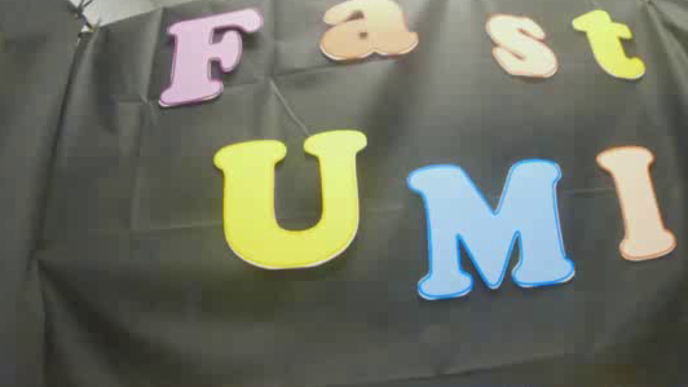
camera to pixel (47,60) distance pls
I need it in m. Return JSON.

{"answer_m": 0.970}

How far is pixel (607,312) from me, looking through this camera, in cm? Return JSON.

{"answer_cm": 77.9}

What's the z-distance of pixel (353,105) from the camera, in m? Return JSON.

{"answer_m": 0.987}

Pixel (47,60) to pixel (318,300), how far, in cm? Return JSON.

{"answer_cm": 113.6}

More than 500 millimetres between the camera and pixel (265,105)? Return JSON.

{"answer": true}

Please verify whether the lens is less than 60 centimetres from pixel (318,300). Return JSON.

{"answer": false}

